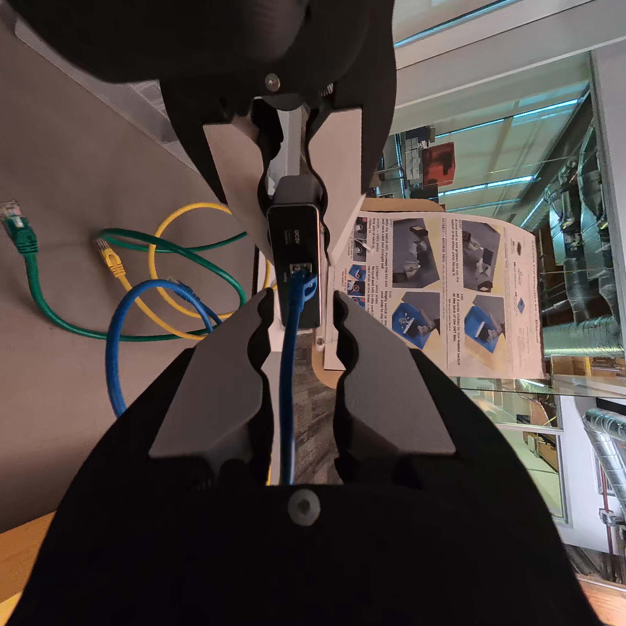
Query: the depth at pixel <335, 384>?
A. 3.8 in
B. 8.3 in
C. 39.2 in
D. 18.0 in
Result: D
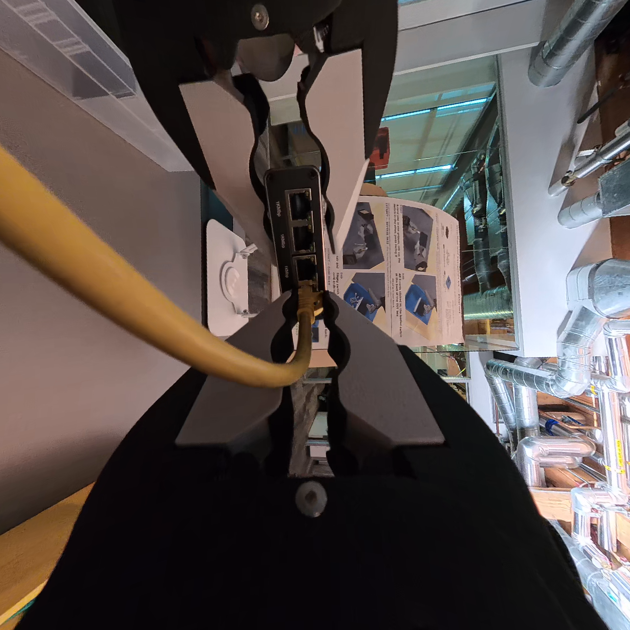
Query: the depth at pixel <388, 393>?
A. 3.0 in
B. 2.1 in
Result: A
